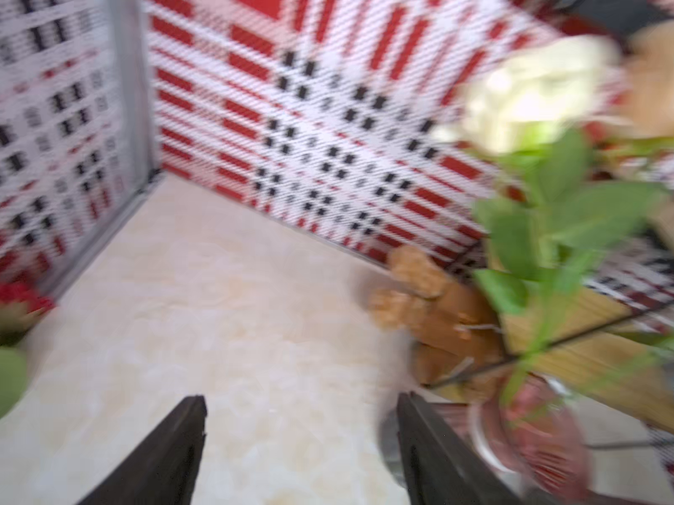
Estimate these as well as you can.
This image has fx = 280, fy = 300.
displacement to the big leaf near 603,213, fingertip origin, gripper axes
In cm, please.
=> Right: 16.5 centimeters, then up: 3.5 centimeters, then forward: 8.3 centimeters.
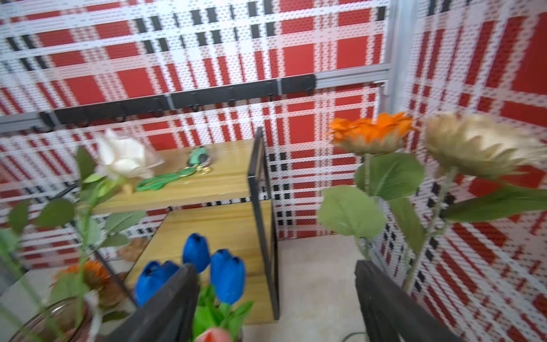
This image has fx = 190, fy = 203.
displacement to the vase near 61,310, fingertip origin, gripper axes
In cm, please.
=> Left: 34.8 centimeters, then down: 24.3 centimeters, then forward: 11.6 centimeters.
